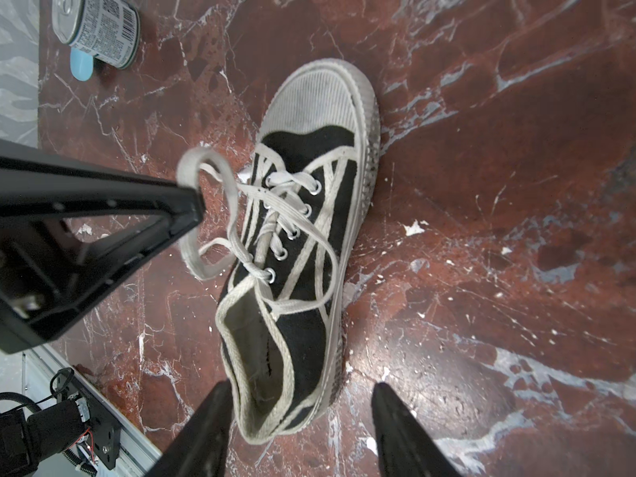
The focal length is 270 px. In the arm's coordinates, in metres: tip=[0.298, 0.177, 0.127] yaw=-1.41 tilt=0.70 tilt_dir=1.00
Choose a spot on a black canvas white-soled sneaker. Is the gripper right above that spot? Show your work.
Black canvas white-soled sneaker: at (309, 187)
Spot straight below the gripper: (381, 310)
Error right in the image ≈ -0.032 m
Error up in the image ≈ 0.079 m
Image right, in the arm's axes = (cos(yaw), sin(yaw)) = (cos(-1.41), sin(-1.41)) = (0.160, -0.987)
Image up, in the arm's axes = (-sin(yaw), cos(yaw)) = (0.987, 0.160)
Move = error right * image right + error up * image up = -0.032 * (0.160, -0.987) + 0.079 * (0.987, 0.160) = (0.073, 0.044) m
Target = tip + move = (0.298, 0.177) + (0.073, 0.044) = (0.371, 0.221) m
Length of the move = sqrt(0.073^2 + 0.044^2) = 0.085 m
Lined up (within 0.02 m)? 0.085 >= 0.02, so no
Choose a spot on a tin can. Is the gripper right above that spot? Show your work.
Tin can: at (94, 25)
Spot straight below the gripper: (381, 310)
Error right in the image ≈ -0.305 m
Error up in the image ≈ 0.273 m
Image right, in the arm's axes = (cos(yaw), sin(yaw)) = (cos(-1.41), sin(-1.41)) = (0.160, -0.987)
Image up, in the arm's axes = (-sin(yaw), cos(yaw)) = (0.987, 0.160)
Move = error right * image right + error up * image up = -0.305 * (0.160, -0.987) + 0.273 * (0.987, 0.160) = (0.221, 0.345) m
Target = tip + move = (0.298, 0.177) + (0.221, 0.345) = (0.519, 0.522) m
Length of the move = sqrt(0.221^2 + 0.345^2) = 0.410 m
Lined up (within 0.02 m)? 0.410 >= 0.02, so no
